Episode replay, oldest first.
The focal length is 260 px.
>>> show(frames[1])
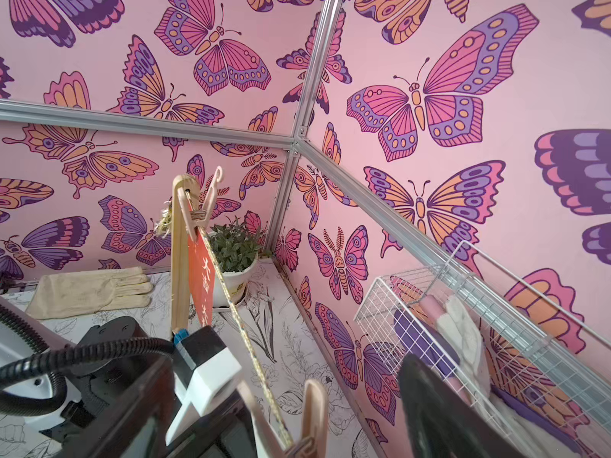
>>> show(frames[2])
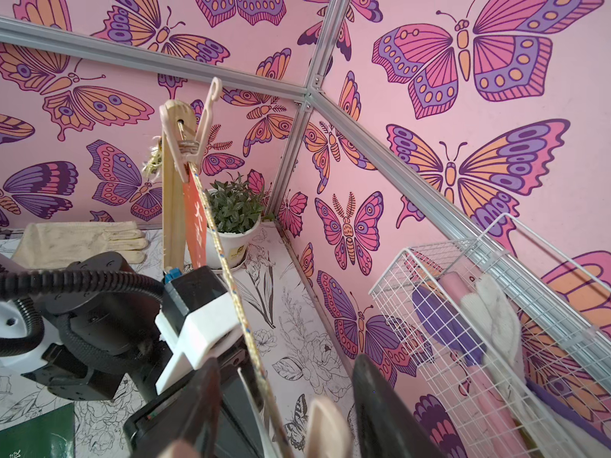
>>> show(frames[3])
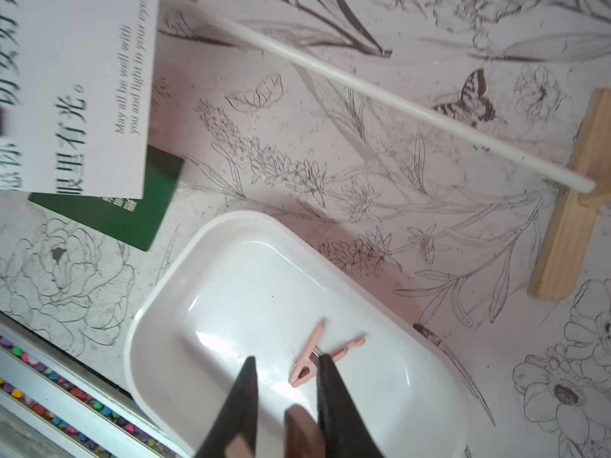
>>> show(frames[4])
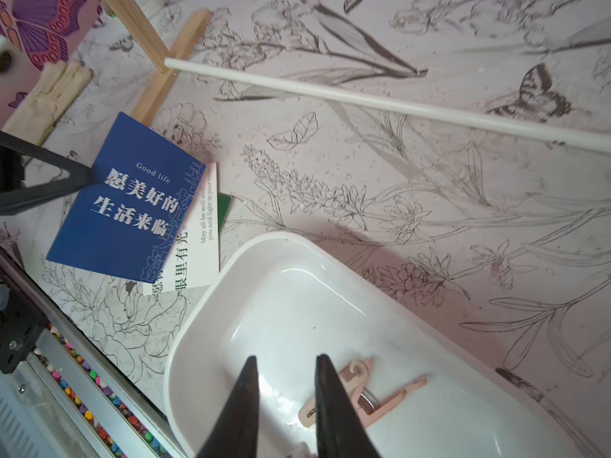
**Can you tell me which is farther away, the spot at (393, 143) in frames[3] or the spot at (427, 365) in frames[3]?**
The spot at (393, 143) in frames[3] is further.

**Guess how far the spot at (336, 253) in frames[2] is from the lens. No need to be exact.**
Maybe 66 centimetres.

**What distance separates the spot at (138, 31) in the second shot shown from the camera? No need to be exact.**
The camera is 46 centimetres from the spot at (138, 31) in the second shot shown.

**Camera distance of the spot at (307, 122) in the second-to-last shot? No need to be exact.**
29 centimetres or so.

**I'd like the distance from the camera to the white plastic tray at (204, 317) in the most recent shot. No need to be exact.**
Maybe 21 centimetres.

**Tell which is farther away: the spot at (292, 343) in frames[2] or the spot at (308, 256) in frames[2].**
My answer is the spot at (308, 256) in frames[2].

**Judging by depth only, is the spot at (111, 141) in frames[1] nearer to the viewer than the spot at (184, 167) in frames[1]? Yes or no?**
Yes

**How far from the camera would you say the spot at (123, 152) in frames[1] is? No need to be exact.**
Roughly 57 centimetres.

